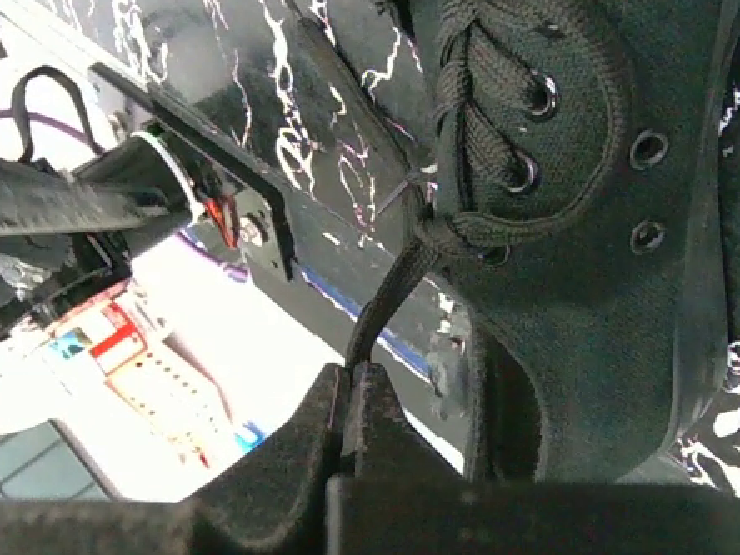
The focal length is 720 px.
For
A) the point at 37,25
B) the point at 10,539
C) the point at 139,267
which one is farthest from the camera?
the point at 139,267

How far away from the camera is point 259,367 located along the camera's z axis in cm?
62.4

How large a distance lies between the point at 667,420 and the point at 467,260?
78 millimetres

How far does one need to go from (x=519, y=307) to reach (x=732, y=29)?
0.068m

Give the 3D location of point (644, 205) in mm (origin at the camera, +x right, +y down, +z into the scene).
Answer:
(53, -14, 138)

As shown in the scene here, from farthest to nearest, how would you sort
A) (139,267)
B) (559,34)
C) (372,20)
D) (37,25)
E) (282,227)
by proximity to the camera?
(139,267)
(37,25)
(282,227)
(372,20)
(559,34)

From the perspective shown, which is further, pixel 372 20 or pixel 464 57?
pixel 372 20

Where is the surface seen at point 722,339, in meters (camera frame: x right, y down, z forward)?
(0.093, 0.016, 0.188)

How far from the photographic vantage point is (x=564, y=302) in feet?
0.498

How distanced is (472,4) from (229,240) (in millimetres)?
344

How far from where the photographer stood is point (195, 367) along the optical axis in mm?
844

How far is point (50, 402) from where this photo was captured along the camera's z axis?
760 millimetres

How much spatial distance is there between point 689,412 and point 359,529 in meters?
0.182

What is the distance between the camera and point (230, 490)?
81mm

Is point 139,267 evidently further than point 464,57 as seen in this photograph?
Yes

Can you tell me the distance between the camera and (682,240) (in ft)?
0.481

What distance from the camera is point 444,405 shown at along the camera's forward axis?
32.9 centimetres

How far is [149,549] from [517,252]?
121 millimetres

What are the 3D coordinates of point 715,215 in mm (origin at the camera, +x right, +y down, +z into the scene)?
(79, -14, 162)

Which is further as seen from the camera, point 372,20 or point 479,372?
point 372,20

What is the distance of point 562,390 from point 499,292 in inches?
1.19

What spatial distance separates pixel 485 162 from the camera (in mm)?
143

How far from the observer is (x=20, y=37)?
1.912ft
